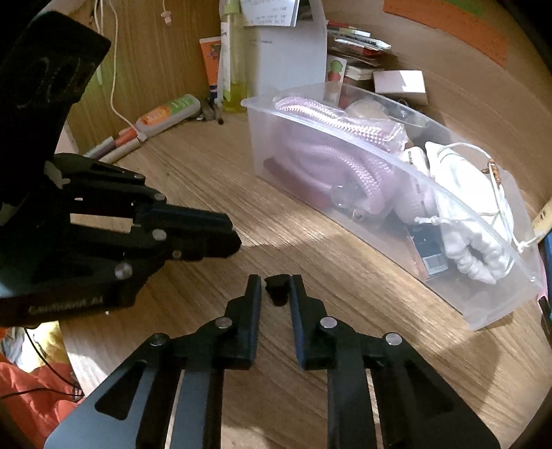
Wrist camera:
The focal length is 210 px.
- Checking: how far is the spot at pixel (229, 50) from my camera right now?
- roughly 22.0 centimeters
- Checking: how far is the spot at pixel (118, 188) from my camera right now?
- roughly 9.5 centimeters
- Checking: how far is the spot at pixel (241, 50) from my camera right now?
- roughly 23.1 centimeters
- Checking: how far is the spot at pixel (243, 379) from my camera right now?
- roughly 9.5 centimeters
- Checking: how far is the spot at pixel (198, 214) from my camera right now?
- roughly 11.5 centimeters
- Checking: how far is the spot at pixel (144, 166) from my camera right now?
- roughly 21.6 centimeters
